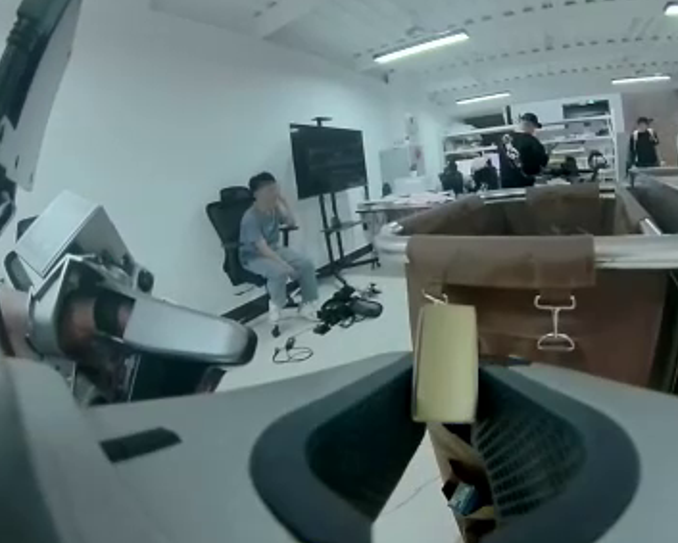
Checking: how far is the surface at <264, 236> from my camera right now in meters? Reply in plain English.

It's 2.75 m away.

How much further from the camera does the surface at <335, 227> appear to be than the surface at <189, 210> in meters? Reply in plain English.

It's 1.04 m deeper.

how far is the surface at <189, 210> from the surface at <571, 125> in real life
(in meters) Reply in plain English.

5.10 m

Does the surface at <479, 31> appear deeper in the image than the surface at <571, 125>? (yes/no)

No

